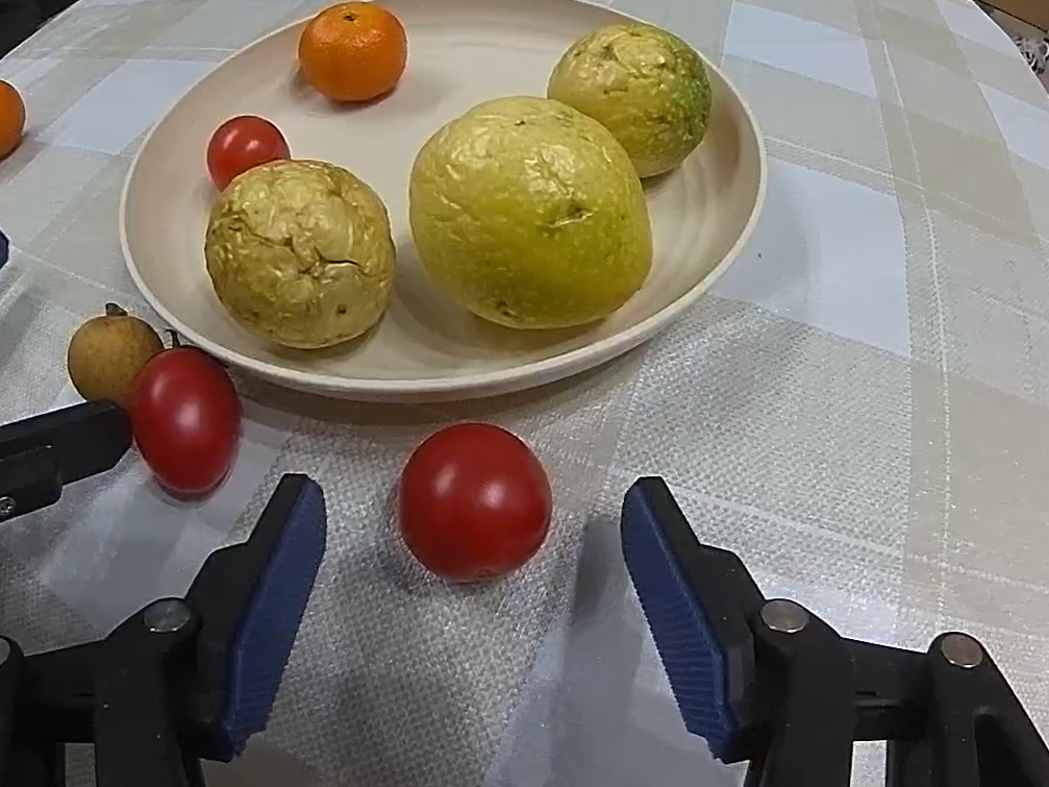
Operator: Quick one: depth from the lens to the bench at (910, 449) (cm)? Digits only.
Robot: 13.6
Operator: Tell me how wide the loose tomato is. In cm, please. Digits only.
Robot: 2.9
